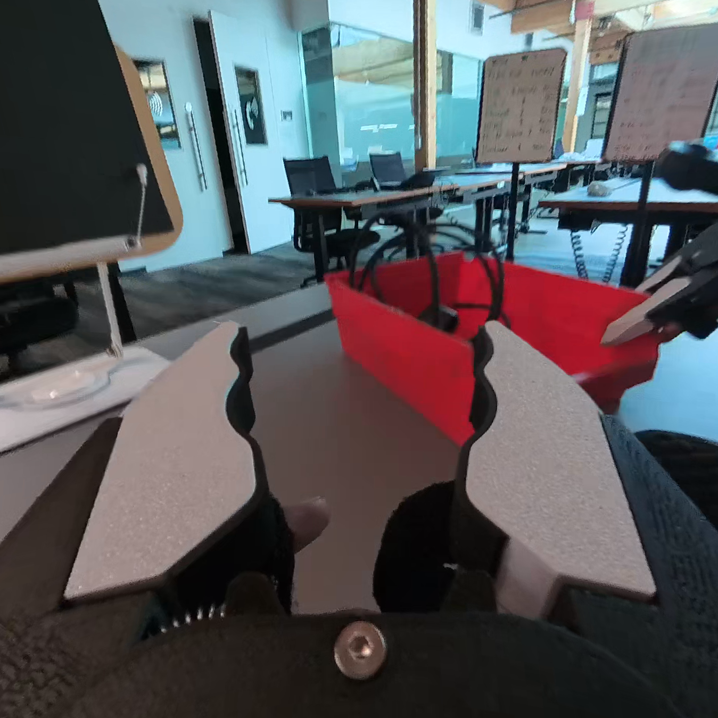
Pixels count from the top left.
the spot at (399, 348) to the spot at (129, 459) depth separation: 32.9 cm.
the grey table at (340, 441) observed depth: 38.6 cm.
the spot at (4, 600) camera distance: 5.9 cm.
spatial distance the spot at (362, 418) to the grey table at (340, 441): 4.2 cm.
the spot at (487, 181) z distance from camera: 341.5 cm.
range to the spot at (199, 209): 490.4 cm.
